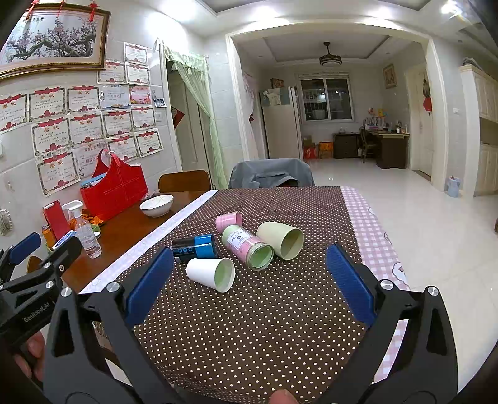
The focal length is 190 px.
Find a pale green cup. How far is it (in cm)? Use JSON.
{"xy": [280, 240], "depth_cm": 39.8}
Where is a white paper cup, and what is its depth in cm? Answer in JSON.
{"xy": [211, 274], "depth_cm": 33.3}
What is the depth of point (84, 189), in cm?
72.2
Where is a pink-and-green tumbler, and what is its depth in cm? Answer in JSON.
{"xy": [247, 247], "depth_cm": 39.7}
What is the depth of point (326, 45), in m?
2.796
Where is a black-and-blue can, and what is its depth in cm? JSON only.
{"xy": [193, 248], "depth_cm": 43.4}
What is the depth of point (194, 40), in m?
1.869
